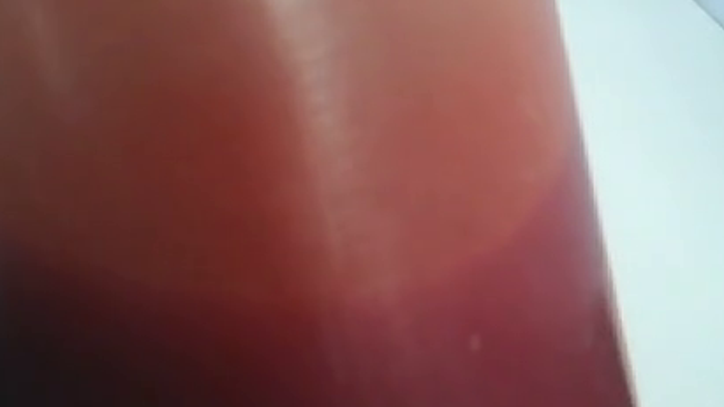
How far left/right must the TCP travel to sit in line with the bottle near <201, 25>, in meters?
0.016 left
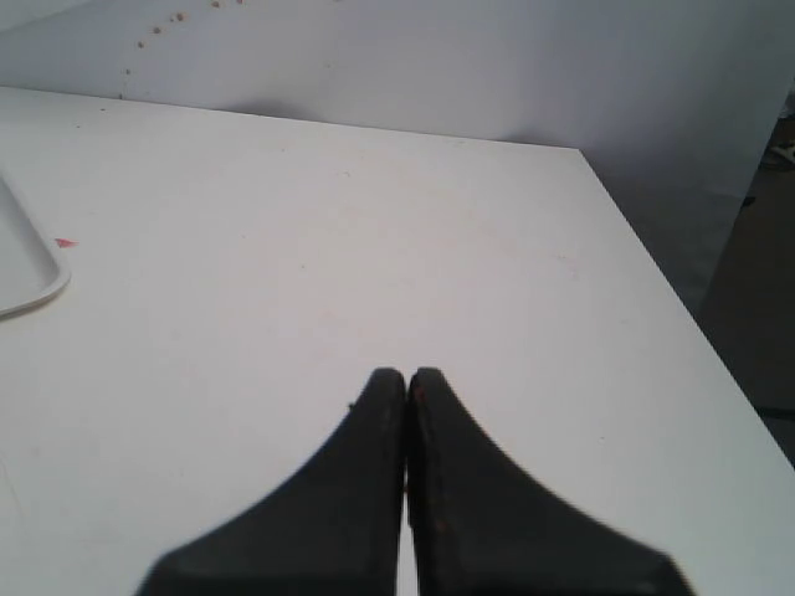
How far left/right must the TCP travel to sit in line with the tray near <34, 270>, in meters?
0.240 left
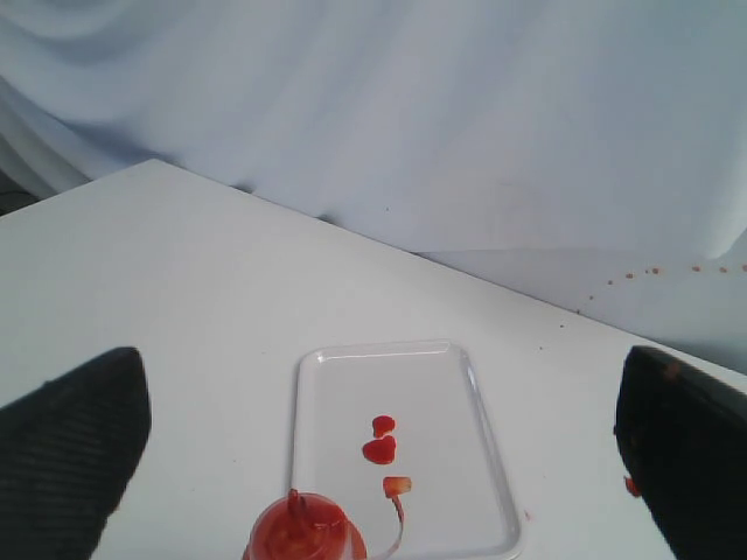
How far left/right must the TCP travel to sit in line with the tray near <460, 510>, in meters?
0.078 right
